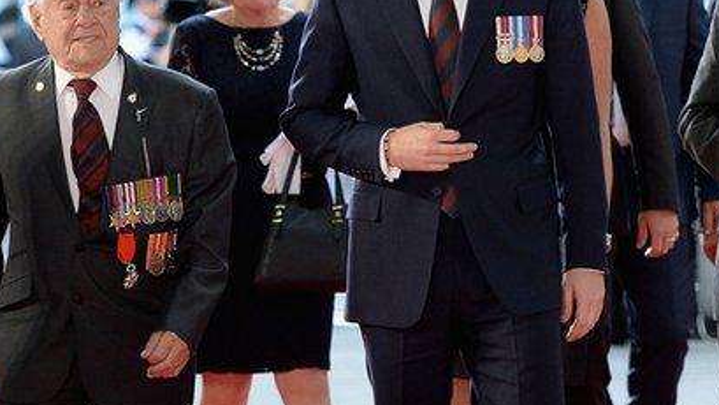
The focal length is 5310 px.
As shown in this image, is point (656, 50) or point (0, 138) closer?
point (0, 138)

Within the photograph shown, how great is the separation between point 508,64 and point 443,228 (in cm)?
34

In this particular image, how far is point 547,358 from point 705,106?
2.42 meters

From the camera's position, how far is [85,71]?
1061 centimetres

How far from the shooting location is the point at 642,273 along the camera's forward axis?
48.9ft

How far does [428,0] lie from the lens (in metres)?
10.2

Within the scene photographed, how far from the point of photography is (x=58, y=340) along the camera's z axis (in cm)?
1048

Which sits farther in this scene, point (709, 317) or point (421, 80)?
point (709, 317)

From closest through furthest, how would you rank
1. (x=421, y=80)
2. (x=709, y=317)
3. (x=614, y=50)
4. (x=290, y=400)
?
(x=421, y=80) → (x=614, y=50) → (x=290, y=400) → (x=709, y=317)

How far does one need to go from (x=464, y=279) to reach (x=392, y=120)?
34 centimetres

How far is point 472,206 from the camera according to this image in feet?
33.0

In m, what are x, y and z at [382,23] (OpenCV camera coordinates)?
(0.04, -0.34, 10.21)

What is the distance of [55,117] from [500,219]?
1.01m

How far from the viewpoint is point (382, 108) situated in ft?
33.6

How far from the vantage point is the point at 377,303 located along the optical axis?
33.2 feet

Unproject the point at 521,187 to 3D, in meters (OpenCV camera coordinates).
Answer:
(0.31, -0.03, 10.14)

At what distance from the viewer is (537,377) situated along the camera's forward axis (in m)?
10.2

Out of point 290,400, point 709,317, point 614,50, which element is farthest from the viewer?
point 709,317

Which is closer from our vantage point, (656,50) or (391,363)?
(391,363)

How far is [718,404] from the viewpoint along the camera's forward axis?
71.1 ft

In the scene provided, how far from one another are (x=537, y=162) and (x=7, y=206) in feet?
3.62

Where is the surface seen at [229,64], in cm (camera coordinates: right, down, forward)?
(-34, -36, 1403)

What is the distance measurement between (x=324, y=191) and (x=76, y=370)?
10.0 ft
